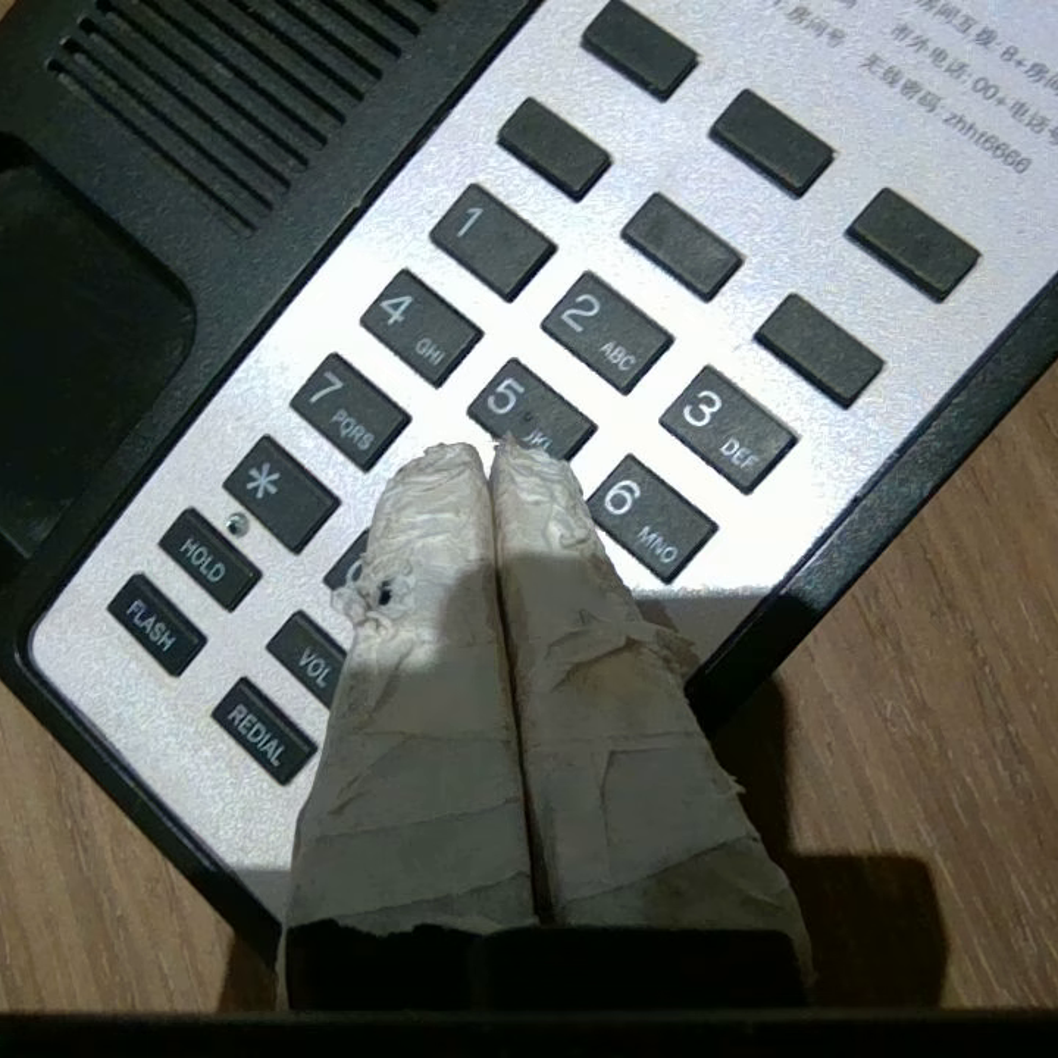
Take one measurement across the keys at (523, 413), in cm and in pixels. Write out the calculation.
Real size ≈ 1.4 cm
Edge pixels: (488, 384), (572, 453)
Size in the image = √((572 - 488)² + (453 - 384)²) = 109 px
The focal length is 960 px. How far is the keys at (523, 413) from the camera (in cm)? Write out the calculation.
Depth = focal length · real size / size in the image = 960 · 1.4 / 109 = 12.3 cm
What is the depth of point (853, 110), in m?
0.120
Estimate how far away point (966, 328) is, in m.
0.116
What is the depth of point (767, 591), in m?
0.119
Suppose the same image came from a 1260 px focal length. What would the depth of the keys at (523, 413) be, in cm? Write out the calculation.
Depth = focal length · real size / size in the image = 1260 · 1.4 / 109 = 16.2 cm
